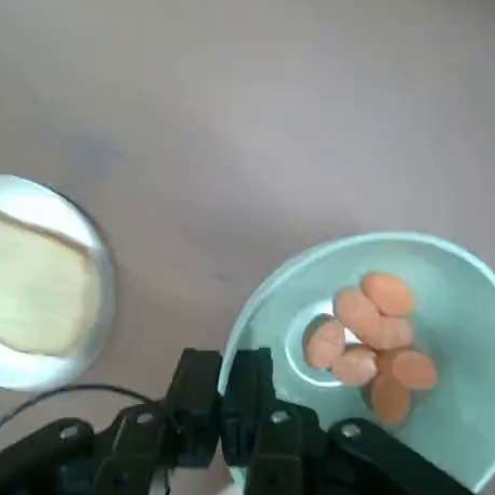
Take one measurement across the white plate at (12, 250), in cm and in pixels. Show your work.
Actual span ≈ 19.2 cm
Endpoints: (12, 176), (12, 388)
Span in the image = 388 - 176 = 212 px
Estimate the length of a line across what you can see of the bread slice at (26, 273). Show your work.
Actual span ≈ 10.9 cm
Endpoints: (2, 342), (42, 229)
Span in the image = √((42 - 2)² + (342 - 229)²) = 120 px
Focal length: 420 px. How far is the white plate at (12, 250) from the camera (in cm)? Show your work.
Distance from the camera = focal length · actual span / span in the image = 420 · 19.2 / 212 = 38.0 cm
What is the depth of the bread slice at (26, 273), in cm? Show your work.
Distance from the camera = focal length · actual span / span in the image = 420 · 10.9 / 120 = 38.1 cm
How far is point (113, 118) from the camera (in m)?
0.363
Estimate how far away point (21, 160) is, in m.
0.385
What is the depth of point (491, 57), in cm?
29.6
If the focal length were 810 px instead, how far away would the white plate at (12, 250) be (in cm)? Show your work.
Distance from the camera = focal length · actual span / span in the image = 810 · 19.2 / 212 = 73.4 cm
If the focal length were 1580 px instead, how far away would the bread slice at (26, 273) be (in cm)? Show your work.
Distance from the camera = focal length · actual span / span in the image = 1580 · 10.9 / 120 = 143.5 cm
